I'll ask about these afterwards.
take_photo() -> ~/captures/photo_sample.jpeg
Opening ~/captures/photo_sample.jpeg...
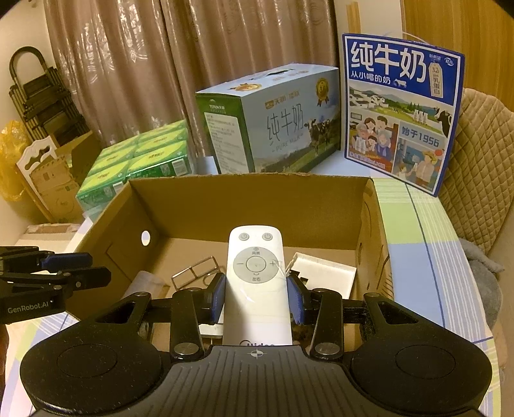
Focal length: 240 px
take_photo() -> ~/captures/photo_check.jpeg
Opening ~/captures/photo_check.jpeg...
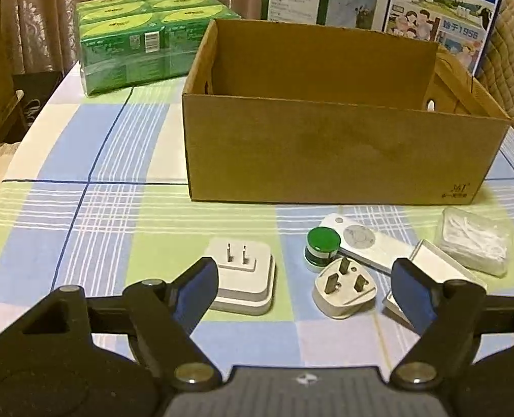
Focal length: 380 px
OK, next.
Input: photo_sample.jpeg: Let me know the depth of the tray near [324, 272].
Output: Roughly 0.309 metres from the viewpoint.
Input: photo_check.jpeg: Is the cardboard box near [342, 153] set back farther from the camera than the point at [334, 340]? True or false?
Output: true
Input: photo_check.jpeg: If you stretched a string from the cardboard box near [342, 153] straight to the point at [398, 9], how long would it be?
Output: I get 0.505 metres.
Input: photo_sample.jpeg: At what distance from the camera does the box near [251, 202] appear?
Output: 0.301 metres, roughly.
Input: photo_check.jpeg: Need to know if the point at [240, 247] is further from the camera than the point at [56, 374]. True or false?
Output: true
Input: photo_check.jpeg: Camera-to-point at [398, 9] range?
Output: Looks like 0.655 metres.
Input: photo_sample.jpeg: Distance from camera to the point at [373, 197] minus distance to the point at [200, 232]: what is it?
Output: -0.153 metres.
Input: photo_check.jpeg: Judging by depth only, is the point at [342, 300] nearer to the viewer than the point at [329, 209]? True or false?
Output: true
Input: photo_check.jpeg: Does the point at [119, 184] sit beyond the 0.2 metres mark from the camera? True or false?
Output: true
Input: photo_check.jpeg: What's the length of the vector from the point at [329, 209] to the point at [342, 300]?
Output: Around 0.128 metres.
